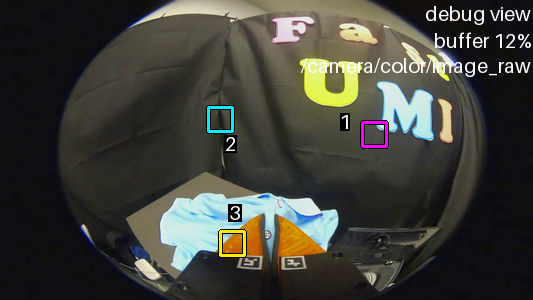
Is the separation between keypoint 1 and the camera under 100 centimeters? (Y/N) Y.
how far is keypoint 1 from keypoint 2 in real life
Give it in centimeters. Approx. 87.1 centimeters.
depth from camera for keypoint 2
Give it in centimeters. Approx. 85.4 centimeters.
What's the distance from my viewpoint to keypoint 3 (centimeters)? Approx. 8.2 centimeters.
